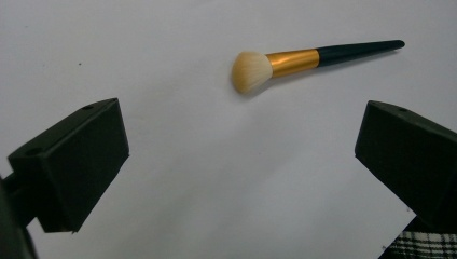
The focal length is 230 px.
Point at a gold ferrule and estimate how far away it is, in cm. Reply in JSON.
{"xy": [291, 62], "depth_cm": 19.8}
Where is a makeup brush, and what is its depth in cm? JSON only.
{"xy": [258, 67], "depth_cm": 18.8}
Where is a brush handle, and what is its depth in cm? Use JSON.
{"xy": [342, 53], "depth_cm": 21.1}
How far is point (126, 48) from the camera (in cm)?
20.8
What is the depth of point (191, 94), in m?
0.193
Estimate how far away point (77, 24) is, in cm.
21.5
